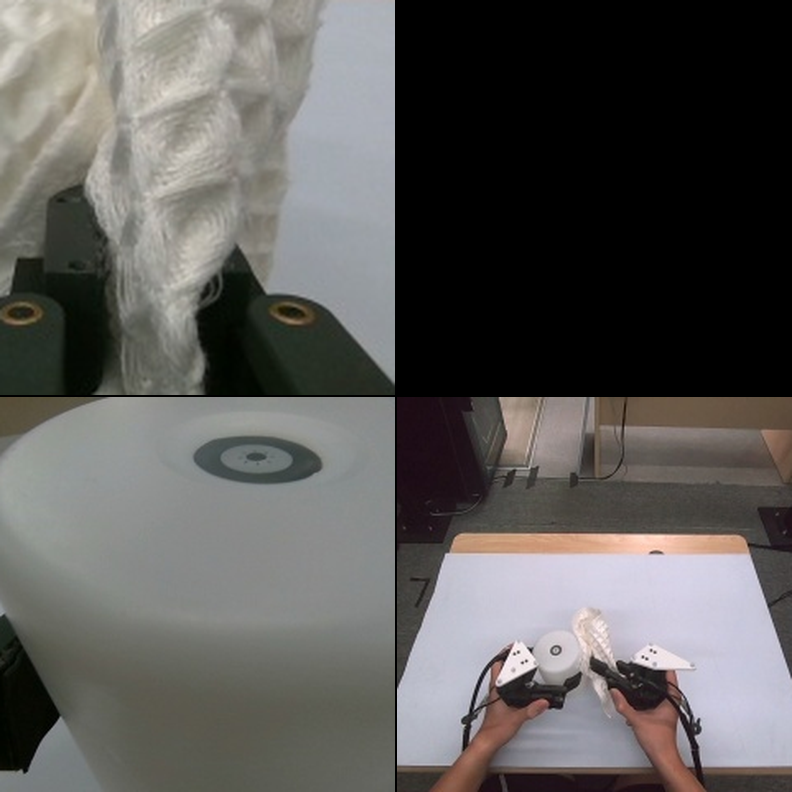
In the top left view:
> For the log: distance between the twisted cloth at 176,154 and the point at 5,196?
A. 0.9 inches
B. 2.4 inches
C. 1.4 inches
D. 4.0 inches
C
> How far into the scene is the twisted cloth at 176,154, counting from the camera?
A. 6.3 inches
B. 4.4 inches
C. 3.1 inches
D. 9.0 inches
C
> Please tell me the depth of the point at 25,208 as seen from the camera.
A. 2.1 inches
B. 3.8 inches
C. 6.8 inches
B
